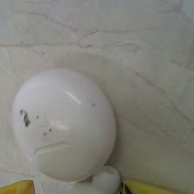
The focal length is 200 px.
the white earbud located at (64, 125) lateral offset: left 0.5 centimetres
